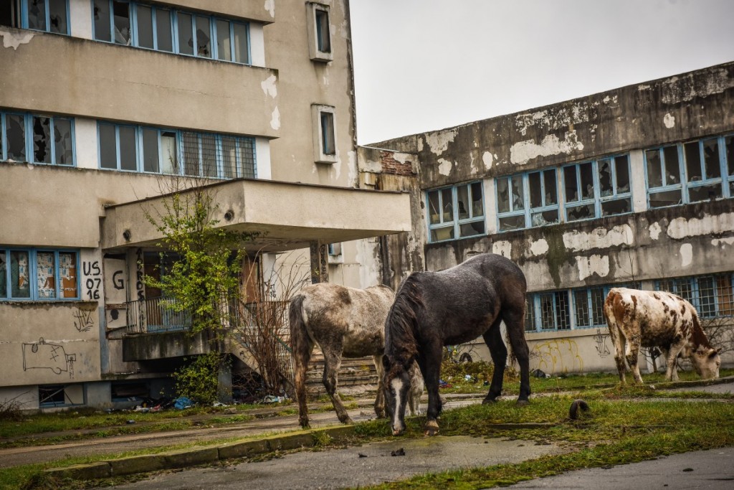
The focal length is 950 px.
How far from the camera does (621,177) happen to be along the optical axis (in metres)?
30.4

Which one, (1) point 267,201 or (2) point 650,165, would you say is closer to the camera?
(1) point 267,201

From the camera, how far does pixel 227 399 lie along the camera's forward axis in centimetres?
2419

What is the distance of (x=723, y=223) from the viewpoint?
27.8 metres

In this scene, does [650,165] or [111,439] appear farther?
[650,165]

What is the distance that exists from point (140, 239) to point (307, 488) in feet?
61.3

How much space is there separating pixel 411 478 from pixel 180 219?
707 inches

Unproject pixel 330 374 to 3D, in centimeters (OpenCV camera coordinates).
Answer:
(-53, 186, 1380)

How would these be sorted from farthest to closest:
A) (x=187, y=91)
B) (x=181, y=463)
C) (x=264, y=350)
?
1. (x=187, y=91)
2. (x=264, y=350)
3. (x=181, y=463)

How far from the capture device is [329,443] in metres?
11.4

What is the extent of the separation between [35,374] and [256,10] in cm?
1325

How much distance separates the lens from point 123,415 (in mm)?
22891

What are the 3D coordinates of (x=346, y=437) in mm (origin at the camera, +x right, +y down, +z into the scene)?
(-252, 2366, 11758)

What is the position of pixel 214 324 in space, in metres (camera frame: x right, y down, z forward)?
(-3.88, 2.03, 24.31)

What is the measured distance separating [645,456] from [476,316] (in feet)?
17.4

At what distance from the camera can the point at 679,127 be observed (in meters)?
28.8

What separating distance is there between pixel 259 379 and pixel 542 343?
10.7 metres

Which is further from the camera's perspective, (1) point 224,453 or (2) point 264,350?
(2) point 264,350

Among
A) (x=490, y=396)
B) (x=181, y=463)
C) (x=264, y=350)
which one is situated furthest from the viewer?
(x=264, y=350)

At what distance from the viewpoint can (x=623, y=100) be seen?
2998 cm

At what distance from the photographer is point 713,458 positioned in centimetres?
810

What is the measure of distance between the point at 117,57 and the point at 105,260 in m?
5.74

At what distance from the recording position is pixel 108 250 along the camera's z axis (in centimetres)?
2662
